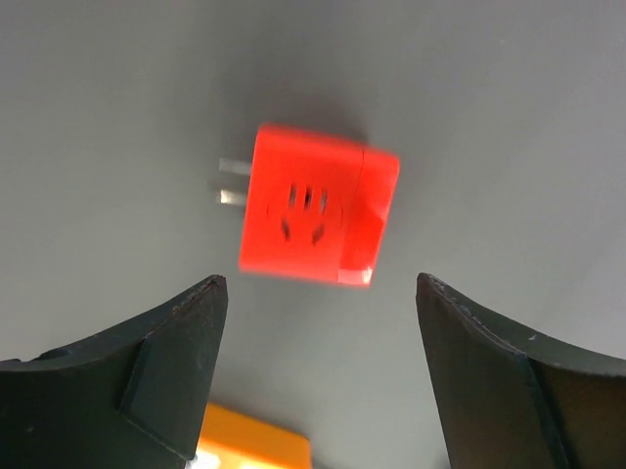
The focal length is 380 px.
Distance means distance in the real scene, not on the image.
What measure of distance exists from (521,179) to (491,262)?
53 millimetres

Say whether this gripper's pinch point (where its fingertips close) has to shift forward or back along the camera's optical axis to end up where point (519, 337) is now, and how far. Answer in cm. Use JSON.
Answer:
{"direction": "back", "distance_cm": 6.5}

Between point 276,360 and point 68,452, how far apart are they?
7.65 inches

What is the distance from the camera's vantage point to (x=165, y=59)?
187mm

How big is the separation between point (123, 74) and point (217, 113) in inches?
1.92

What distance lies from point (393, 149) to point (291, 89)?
0.063 meters

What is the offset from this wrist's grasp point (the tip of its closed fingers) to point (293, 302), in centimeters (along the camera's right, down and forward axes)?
(-1.6, 2.3, 8.8)

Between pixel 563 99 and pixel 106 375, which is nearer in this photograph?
pixel 106 375

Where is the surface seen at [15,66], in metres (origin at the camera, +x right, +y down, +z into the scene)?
(-0.148, -0.082, 0.184)

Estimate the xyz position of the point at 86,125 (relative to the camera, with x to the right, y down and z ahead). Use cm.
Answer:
(-11.9, -5.6, 19.5)

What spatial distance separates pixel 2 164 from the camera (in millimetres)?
198

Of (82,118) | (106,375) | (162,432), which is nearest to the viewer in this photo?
(106,375)

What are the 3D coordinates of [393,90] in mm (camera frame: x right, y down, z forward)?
(40, -76, 201)

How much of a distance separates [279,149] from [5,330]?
21.3cm

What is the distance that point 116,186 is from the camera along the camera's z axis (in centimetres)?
20.6

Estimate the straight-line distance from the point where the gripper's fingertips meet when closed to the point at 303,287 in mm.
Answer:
87

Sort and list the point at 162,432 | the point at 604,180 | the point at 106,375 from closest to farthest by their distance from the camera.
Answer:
the point at 106,375, the point at 162,432, the point at 604,180

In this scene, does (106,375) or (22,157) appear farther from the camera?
(22,157)

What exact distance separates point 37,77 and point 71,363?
18.4 cm

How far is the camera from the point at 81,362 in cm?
6.7

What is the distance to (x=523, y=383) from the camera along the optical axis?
6.9 cm

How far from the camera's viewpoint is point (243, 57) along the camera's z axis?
0.623 feet

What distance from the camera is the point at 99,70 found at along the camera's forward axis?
188mm

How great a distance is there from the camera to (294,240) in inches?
6.33

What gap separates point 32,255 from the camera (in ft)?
0.706

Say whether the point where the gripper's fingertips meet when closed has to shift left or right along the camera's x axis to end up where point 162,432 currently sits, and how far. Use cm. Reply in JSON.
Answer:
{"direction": "left", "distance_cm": 3.8}

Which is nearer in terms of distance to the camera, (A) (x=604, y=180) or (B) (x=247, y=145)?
(B) (x=247, y=145)
